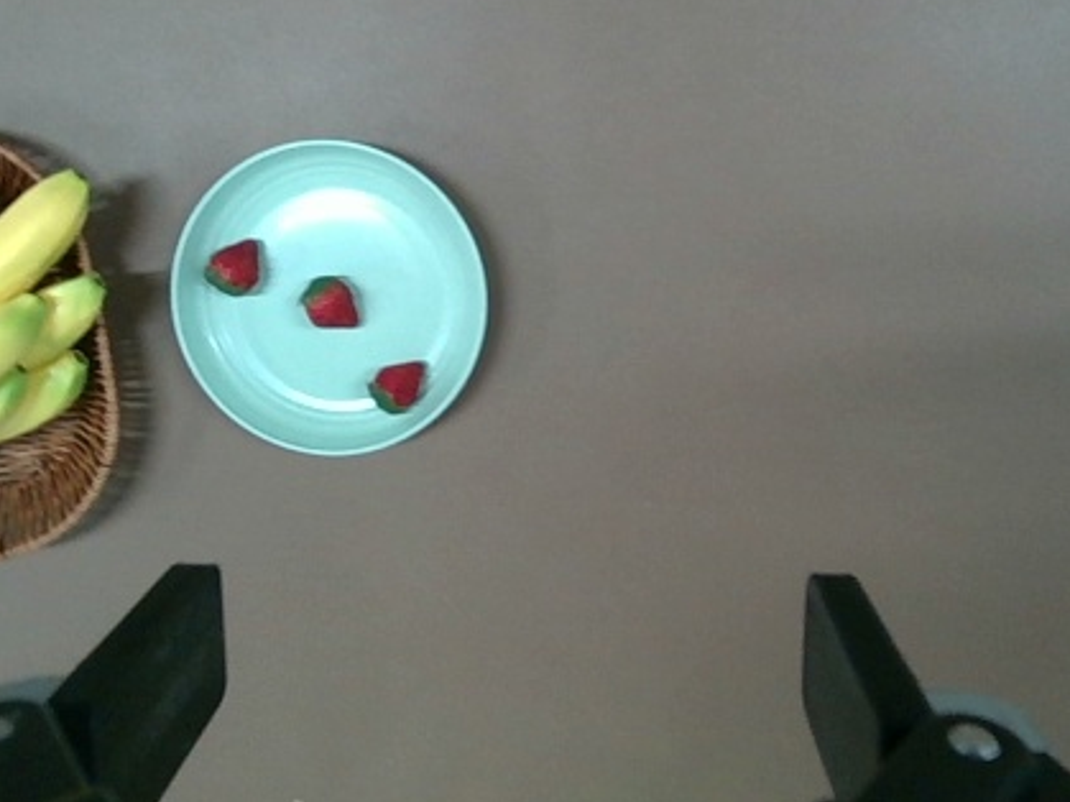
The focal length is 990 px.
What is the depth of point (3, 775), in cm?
9.7
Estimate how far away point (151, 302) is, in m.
0.65
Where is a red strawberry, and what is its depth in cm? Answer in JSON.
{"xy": [328, 297], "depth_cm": 60.9}
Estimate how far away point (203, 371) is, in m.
0.62
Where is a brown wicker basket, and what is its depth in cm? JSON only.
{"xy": [11, 499], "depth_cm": 65.3}
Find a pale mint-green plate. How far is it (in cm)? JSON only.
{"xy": [333, 208], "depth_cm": 62.9}
